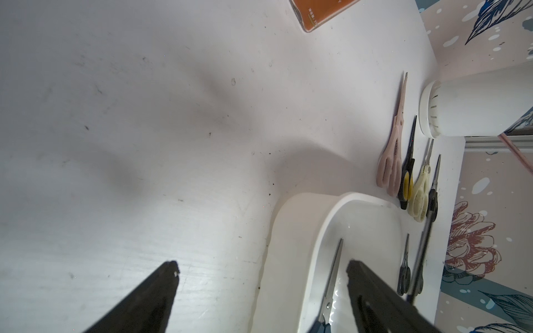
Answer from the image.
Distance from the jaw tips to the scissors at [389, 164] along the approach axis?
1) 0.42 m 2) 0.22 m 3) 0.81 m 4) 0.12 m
2
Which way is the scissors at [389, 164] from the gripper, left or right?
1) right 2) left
1
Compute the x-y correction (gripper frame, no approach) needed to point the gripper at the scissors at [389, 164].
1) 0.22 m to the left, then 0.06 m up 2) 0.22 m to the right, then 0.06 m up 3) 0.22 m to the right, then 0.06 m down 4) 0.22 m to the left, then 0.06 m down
3
